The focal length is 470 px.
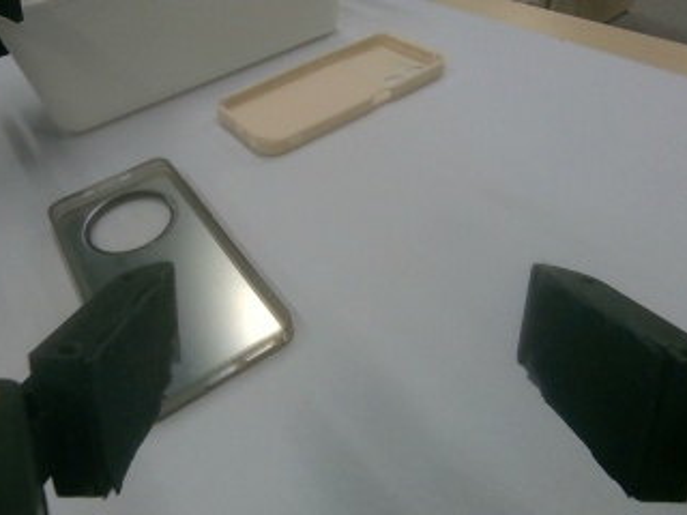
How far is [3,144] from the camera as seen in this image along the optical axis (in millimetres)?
339

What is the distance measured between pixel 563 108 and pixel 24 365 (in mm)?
353

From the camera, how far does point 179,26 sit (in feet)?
1.108

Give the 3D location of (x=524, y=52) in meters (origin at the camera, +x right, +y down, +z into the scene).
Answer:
(0.143, -0.163, 0.383)

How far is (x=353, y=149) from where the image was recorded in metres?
0.308

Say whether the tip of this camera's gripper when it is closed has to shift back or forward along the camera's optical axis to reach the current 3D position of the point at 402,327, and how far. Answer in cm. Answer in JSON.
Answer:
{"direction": "forward", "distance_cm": 10.1}

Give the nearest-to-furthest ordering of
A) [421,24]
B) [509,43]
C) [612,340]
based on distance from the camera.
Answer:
[612,340] → [509,43] → [421,24]

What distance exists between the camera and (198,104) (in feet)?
1.184

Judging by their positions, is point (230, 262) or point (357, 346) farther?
point (230, 262)

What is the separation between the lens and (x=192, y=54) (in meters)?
0.357

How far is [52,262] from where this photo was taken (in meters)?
0.252

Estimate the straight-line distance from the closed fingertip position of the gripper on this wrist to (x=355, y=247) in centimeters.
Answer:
13.6

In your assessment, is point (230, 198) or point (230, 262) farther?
point (230, 198)

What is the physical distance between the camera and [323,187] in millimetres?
283

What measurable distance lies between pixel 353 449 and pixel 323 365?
0.038 metres

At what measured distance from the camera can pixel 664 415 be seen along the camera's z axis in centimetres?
7.0

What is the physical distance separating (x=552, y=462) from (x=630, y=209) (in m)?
0.150

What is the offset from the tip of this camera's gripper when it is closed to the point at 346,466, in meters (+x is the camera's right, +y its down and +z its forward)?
(0.001, 0.071, 0.061)

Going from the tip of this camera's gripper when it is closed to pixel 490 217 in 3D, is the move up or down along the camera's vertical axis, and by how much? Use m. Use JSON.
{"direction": "up", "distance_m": 0.028}

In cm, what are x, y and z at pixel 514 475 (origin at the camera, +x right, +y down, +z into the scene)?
(6.0, 7.7, 16.9)

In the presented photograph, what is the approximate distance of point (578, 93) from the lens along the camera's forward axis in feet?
1.104

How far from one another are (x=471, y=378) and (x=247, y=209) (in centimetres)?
15.5

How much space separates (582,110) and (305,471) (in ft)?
0.945

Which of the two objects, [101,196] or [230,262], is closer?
[230,262]

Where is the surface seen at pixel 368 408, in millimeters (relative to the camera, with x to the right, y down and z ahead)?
(9, 61, 189)

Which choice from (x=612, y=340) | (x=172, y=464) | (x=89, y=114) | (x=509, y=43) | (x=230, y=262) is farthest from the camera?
(x=509, y=43)

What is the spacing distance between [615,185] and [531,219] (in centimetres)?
5.6
